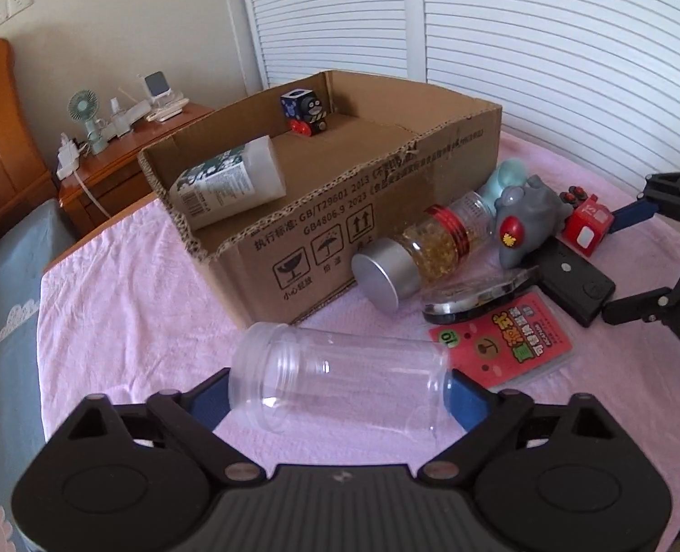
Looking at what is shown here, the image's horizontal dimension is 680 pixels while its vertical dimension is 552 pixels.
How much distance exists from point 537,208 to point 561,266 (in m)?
0.051

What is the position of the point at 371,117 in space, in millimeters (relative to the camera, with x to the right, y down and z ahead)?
(36, -186, 363)

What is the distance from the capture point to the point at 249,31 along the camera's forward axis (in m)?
0.980

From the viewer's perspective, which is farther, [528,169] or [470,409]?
[528,169]

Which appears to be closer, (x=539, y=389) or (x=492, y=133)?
(x=539, y=389)

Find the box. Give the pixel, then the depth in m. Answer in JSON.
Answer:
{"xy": [346, 201], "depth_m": 0.172}

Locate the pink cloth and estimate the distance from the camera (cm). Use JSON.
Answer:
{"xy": [133, 296], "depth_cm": 23.8}

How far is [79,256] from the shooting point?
0.291 metres

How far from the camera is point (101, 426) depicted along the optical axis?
0.231 ft

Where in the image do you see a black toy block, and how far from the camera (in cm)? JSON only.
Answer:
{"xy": [303, 108], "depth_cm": 33.4}

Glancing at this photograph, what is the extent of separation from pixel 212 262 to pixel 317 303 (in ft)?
0.261

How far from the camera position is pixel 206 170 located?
0.741 ft

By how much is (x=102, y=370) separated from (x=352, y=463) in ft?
0.605

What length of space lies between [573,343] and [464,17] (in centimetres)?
57.7

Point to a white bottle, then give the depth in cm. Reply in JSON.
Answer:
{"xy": [230, 183], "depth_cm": 22.5}

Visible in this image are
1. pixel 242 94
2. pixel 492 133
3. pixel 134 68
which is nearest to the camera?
pixel 492 133

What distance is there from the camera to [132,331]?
0.213 meters

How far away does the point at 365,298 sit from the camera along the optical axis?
0.209 meters

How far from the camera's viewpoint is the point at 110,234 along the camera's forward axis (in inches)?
12.00

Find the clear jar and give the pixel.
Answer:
[341, 378]

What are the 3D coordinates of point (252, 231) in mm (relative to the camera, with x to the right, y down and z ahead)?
(-38, -20, 144)

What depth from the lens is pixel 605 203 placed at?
0.821 feet
